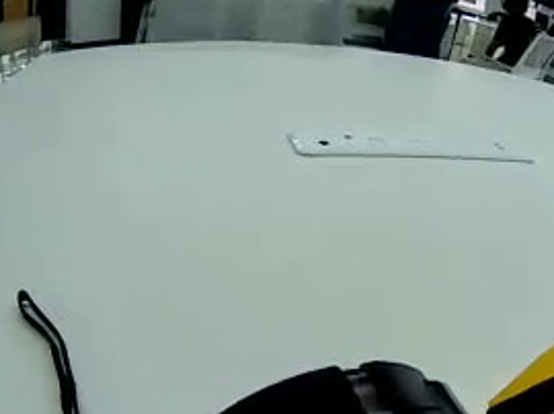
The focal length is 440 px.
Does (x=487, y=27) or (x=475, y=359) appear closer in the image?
(x=475, y=359)

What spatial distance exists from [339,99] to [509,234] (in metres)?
0.329

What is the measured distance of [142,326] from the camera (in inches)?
8.43

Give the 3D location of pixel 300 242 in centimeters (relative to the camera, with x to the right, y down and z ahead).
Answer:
(1.5, 2.4, 28.5)

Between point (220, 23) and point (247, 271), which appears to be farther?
point (220, 23)

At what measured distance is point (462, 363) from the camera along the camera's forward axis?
198mm

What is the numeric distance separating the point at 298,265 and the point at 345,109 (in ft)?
1.070

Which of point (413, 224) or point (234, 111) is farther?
point (234, 111)

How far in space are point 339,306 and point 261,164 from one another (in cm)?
17.9

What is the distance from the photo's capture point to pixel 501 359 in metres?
0.199

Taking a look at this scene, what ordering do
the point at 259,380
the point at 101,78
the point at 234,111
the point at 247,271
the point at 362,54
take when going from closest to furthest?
the point at 259,380, the point at 247,271, the point at 234,111, the point at 101,78, the point at 362,54

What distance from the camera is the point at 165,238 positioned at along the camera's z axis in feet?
0.921

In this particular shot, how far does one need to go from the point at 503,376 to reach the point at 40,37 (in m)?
5.508

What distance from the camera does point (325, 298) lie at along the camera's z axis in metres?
0.239

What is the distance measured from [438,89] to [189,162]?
0.519 meters

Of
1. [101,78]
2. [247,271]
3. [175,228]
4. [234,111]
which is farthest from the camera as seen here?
[101,78]

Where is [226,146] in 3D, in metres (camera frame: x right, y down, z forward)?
(-0.049, -0.058, 0.409)

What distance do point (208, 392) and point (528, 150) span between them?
507 millimetres

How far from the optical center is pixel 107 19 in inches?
172.34

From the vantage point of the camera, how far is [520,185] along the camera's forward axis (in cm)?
39.8

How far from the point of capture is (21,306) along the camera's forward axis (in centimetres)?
21.2

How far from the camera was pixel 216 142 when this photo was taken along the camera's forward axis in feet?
1.369

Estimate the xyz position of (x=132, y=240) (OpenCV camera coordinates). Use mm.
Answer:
(-97, 20, 277)
